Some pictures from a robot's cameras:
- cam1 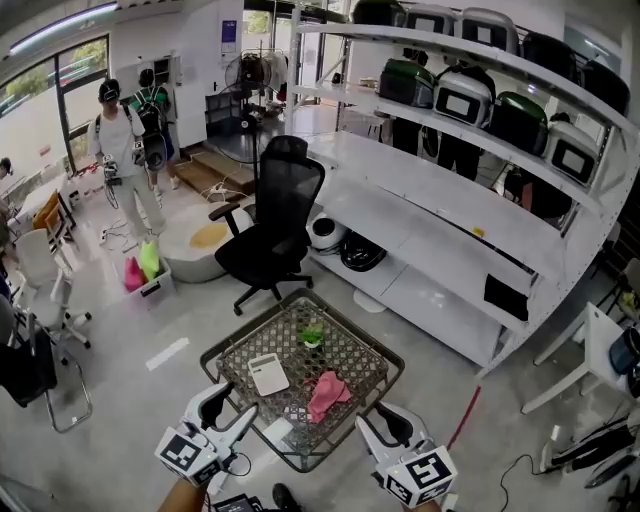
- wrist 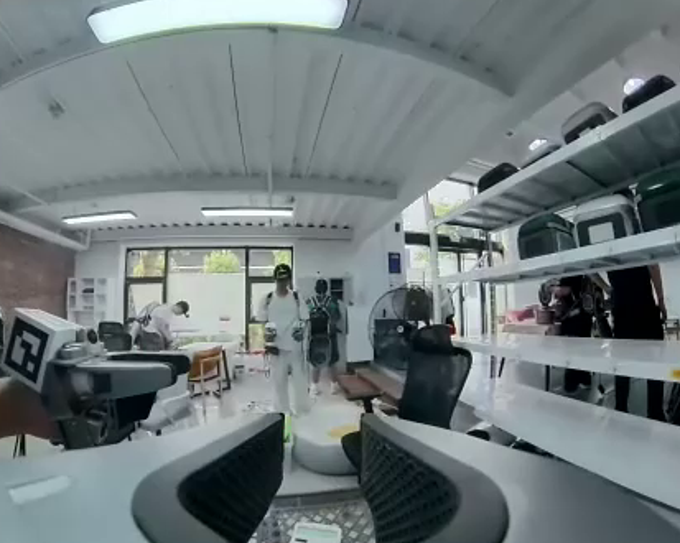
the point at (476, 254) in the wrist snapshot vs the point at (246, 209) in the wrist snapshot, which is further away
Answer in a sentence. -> Out of the point at (476, 254) in the wrist snapshot and the point at (246, 209) in the wrist snapshot, the one further from the camera is the point at (476, 254) in the wrist snapshot.
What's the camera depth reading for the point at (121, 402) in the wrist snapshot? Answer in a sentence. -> The point at (121, 402) in the wrist snapshot appears at a camera distance of 0.18 meters.
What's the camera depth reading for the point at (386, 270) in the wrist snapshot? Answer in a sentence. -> The point at (386, 270) in the wrist snapshot has a depth from the camera of 5.15 meters.
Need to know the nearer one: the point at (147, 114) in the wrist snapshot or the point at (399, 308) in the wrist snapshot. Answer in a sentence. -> Out of the point at (147, 114) in the wrist snapshot and the point at (399, 308) in the wrist snapshot, closest to the camera is the point at (147, 114) in the wrist snapshot.
